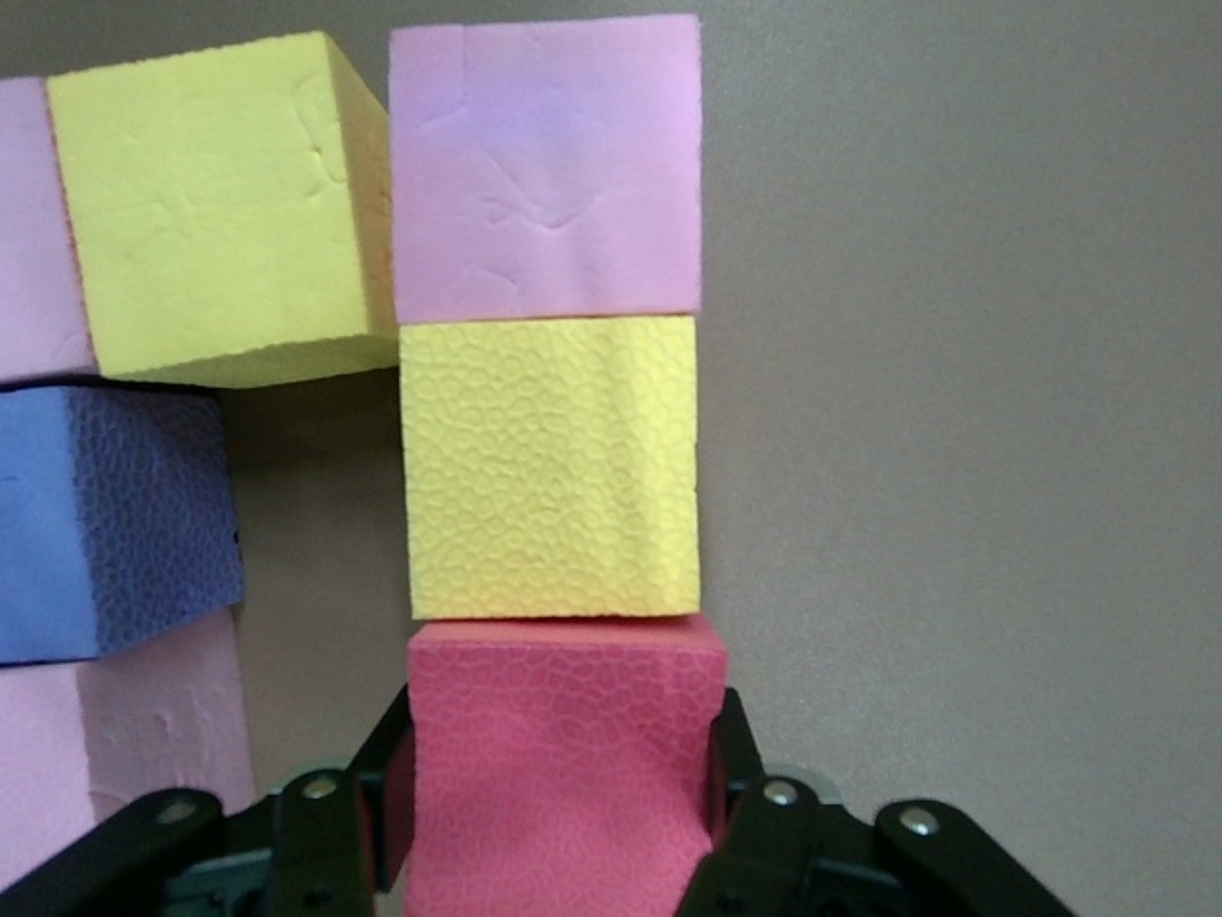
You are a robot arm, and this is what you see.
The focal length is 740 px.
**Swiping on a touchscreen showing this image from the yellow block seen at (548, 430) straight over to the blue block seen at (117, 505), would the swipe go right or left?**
Left

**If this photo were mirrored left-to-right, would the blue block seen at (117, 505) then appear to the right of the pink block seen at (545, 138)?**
Yes

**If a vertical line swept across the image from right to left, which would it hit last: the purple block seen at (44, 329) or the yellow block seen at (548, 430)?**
The purple block

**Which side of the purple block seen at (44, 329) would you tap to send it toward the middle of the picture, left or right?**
Left

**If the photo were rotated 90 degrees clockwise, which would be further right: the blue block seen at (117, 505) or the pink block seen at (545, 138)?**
The pink block

